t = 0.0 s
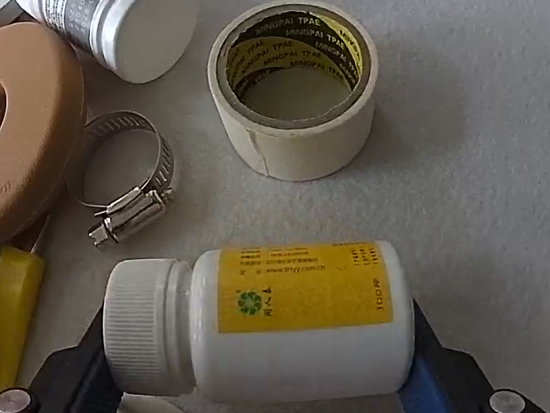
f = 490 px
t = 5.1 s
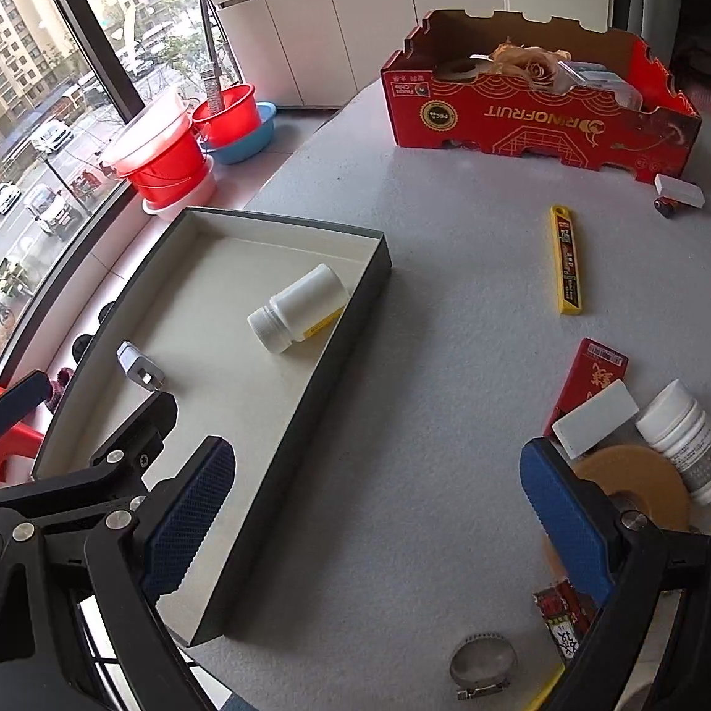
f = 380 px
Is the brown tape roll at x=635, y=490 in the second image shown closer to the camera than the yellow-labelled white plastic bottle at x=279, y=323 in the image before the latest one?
no
